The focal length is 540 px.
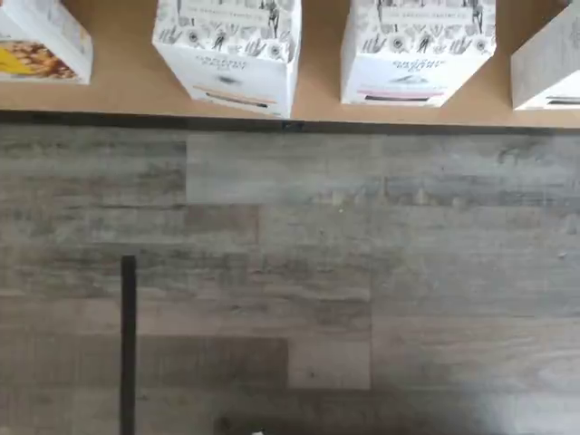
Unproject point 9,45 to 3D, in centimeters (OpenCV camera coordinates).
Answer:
(-27.9, -17.5, 53.1)

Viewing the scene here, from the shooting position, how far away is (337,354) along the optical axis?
711mm

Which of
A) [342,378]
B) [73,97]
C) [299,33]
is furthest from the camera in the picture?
[342,378]

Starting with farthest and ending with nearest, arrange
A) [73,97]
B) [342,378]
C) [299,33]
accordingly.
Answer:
[342,378]
[73,97]
[299,33]

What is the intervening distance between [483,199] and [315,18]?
12.43 inches

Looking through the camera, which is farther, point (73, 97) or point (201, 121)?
point (201, 121)

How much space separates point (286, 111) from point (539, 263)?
1.266 feet

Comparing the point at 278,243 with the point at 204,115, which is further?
the point at 278,243

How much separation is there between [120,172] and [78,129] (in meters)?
0.080

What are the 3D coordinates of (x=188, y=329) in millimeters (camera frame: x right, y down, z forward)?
(-143, 133, 714)

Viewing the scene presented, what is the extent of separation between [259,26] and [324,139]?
27.3cm

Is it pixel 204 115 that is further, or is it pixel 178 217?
pixel 178 217

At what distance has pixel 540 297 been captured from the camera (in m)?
0.716

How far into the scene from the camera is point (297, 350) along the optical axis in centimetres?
71.1

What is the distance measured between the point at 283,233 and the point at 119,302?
0.760 ft

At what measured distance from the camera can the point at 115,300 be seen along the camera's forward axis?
0.715 metres

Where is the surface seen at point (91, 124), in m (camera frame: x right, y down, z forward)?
(-0.272, -0.136, 0.726)

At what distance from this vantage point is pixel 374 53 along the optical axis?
1.569 feet

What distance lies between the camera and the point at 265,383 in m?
0.709

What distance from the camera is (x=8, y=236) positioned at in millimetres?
718

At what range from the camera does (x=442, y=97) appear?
60.7 centimetres

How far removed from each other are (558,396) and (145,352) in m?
0.537

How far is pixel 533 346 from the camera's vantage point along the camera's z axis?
2.339ft
